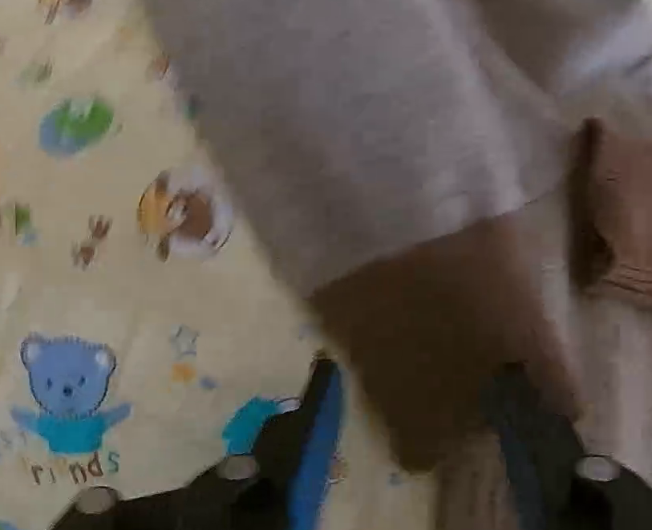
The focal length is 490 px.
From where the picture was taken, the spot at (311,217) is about 14.8 cm away.
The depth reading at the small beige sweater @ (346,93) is 13.9 cm.
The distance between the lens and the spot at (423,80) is 13.6 cm.
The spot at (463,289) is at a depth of 13.4 cm.
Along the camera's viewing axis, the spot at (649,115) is 23.0 cm out.
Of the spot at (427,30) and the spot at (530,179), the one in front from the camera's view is the spot at (427,30).
